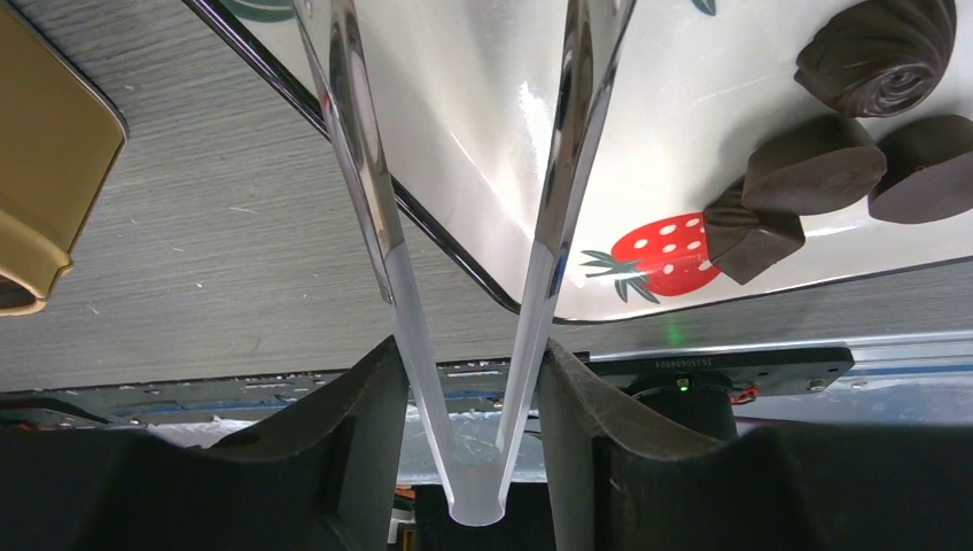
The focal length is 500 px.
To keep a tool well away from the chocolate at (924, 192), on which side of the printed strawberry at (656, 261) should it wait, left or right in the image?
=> left
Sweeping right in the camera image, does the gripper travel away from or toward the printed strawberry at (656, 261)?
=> toward
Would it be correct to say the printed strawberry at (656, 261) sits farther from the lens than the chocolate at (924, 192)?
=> yes
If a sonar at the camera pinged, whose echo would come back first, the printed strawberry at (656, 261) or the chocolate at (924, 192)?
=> the chocolate
